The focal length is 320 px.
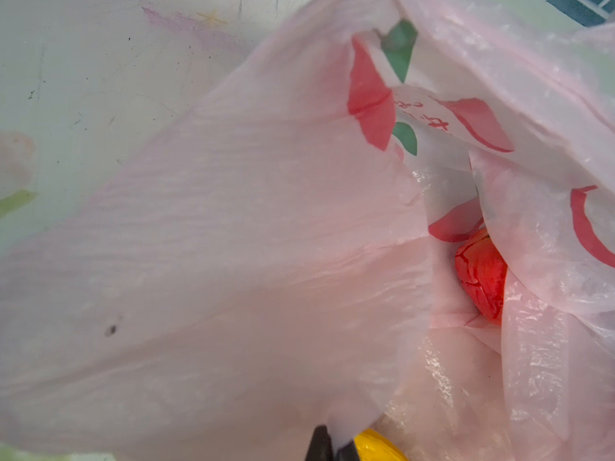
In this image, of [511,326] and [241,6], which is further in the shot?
[241,6]

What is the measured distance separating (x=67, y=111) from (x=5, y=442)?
17.8cm

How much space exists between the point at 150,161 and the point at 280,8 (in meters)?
0.172

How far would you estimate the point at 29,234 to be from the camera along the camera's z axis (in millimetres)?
198

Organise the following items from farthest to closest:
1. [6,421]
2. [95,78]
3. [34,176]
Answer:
[95,78], [34,176], [6,421]

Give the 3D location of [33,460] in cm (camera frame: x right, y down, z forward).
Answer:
(-13.8, 10.9, 16.7)

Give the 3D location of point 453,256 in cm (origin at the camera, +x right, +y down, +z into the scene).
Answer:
(11.8, 2.0, 24.7)

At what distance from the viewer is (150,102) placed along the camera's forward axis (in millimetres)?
237

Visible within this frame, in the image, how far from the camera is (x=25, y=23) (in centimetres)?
23.3

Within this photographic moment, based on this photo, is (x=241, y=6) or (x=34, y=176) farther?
(x=241, y=6)

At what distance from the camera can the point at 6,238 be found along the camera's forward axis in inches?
7.69

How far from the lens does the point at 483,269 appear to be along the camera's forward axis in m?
0.211

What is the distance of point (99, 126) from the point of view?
225 millimetres

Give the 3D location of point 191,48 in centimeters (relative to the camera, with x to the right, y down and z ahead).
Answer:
(-8.6, -12.8, 25.7)

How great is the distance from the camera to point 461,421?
0.705ft

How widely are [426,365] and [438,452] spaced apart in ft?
0.176

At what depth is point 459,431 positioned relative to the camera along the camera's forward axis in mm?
213

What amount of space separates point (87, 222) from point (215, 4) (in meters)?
0.189

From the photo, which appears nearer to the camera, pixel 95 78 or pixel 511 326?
pixel 511 326

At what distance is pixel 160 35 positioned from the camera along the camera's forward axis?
0.254m

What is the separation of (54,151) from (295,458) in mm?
222

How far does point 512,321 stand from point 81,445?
0.245 meters

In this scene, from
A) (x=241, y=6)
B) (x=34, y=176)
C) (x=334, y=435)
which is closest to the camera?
(x=334, y=435)
